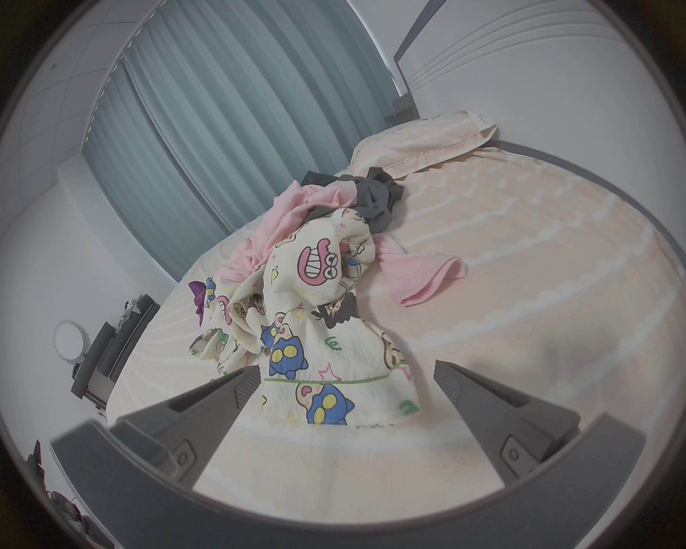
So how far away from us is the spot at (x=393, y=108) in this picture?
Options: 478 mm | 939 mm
939 mm
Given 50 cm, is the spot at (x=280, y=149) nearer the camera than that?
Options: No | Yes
No
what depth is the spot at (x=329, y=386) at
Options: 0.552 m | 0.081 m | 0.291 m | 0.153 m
0.153 m
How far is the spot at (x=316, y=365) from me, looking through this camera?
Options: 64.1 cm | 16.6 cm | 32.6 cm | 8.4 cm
16.6 cm
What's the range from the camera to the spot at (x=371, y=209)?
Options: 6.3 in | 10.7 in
10.7 in
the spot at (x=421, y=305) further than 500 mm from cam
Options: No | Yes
No
